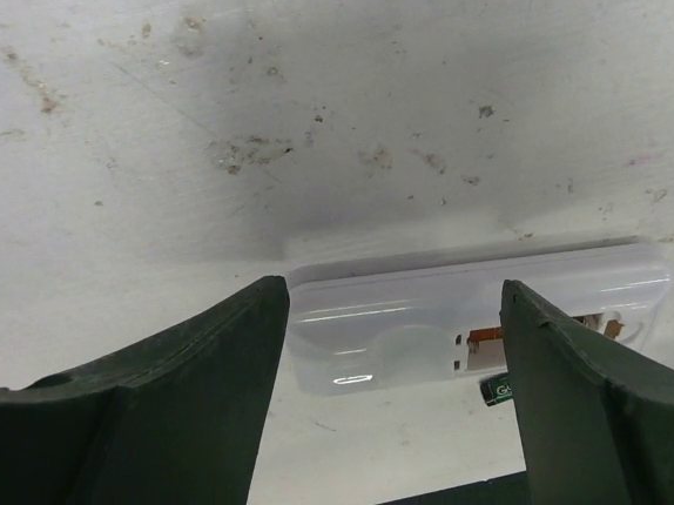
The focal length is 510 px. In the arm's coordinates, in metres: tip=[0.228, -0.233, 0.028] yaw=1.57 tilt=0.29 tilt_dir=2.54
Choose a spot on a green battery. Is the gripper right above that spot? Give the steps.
Green battery: at (494, 386)
Spot straight below the gripper: (385, 246)
Error right in the picture ≈ 0.044 m
Error up in the picture ≈ -0.079 m
Picture right, in the arm's axes = (cos(yaw), sin(yaw)) = (cos(1.57), sin(1.57)) = (0.001, 1.000)
Picture up, in the arm's axes = (-sin(yaw), cos(yaw)) = (-1.000, 0.001)
Move = error right * picture right + error up * picture up = 0.044 * (0.001, 1.000) + (-0.079) * (-1.000, 0.001) = (0.079, 0.044) m
Target = tip + move = (0.228, -0.233) + (0.079, 0.044) = (0.307, -0.189) m
Length of the move = sqrt(0.079^2 + 0.044^2) = 0.090 m
Lined up (within 0.02 m)? 0.090 >= 0.02, so no
